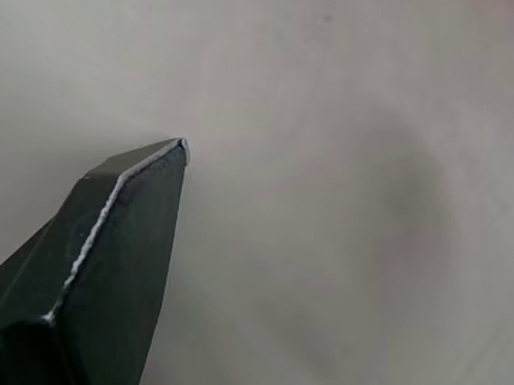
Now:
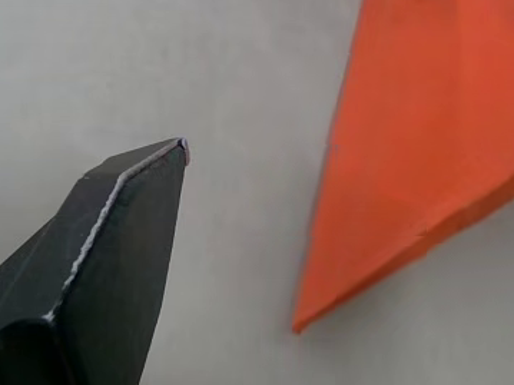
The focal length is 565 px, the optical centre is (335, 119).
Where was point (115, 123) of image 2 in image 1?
out of view
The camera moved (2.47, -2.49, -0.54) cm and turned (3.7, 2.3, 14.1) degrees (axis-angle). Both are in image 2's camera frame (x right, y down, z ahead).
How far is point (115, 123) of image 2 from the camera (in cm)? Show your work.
Same point in image 1: out of view, so can't triangulate
Depth ≈ 14.0 cm
